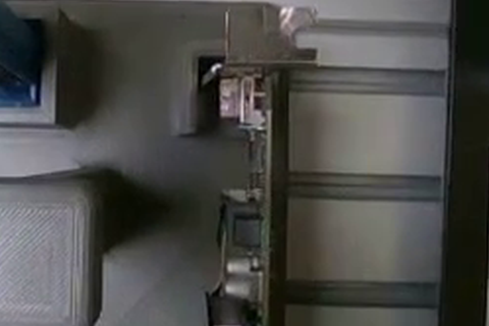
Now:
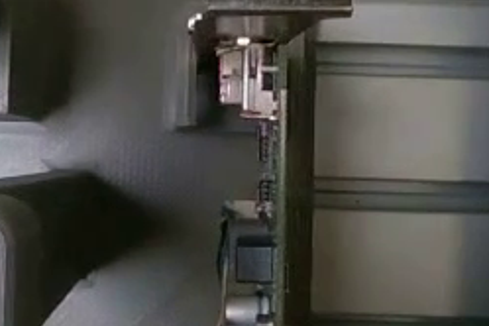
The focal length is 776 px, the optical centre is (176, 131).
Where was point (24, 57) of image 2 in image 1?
[65, 81]
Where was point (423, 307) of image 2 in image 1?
[374, 274]
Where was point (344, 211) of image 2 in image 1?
[312, 198]
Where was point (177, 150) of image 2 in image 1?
[181, 151]
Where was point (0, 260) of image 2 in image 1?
[87, 218]
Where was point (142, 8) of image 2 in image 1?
[152, 39]
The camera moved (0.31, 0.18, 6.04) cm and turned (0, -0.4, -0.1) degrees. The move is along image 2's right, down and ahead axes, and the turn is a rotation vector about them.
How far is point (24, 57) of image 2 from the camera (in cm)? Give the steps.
In image 1: (65, 81)
Lens distortion: small
Without the rotation = (65, 81) rotated by (0, 0.4, 0.1) degrees = (71, 81)
Disparity in x = 71 - 24 = 47 px
Pixels from centre = 71 - 176 = -105 px
Depth = (focal length * move right - pixels from centre * move ahead) / disparity = (776 * 0.31 - (-105) * 6.04) / 47 = (240.56 - (-634.2)) / 47 = 874.76 / 47 = 18.6 cm
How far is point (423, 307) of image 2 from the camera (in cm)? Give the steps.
In image 1: (374, 274)
Lens distortion: small
Without the rotation = (374, 274) rotated by (0, 0.4, 0.1) degrees = (380, 275)
Disparity in x = 380 - 423 = -43 px
Pixels from centre = 380 - 176 = 204 px
Depth = (focal length * move right - pixels from centre * move ahead) / disparity = (776 * 0.31 - 204 * 6.04) / (-43) = (240.56 - 1232.16) / (-43) = -991.6 / (-43) = 23.1 cm
